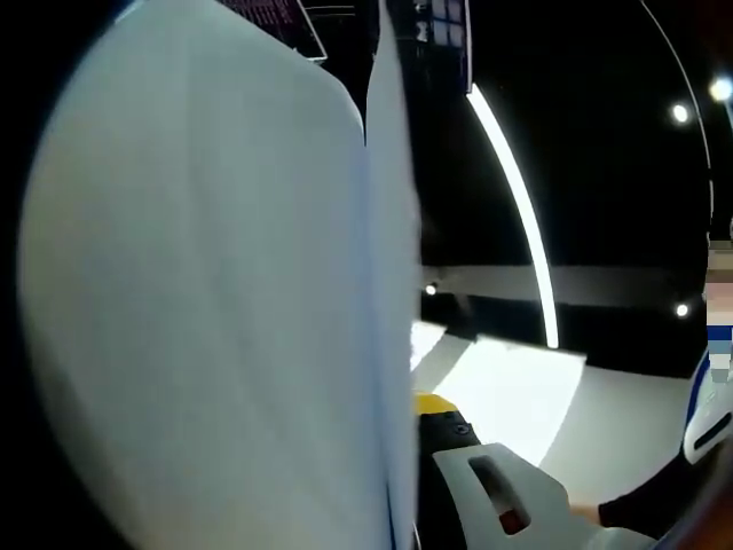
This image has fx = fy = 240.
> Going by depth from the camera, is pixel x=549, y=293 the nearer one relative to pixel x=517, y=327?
yep
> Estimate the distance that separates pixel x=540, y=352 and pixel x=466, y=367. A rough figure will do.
1.1 metres
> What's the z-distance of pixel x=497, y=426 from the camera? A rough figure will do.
2.1 metres
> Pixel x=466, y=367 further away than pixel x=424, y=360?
nope
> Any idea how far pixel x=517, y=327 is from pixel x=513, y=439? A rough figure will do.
1.6 metres
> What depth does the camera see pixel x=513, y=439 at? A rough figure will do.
1.9 metres
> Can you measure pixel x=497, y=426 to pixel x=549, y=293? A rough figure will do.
1.6 metres
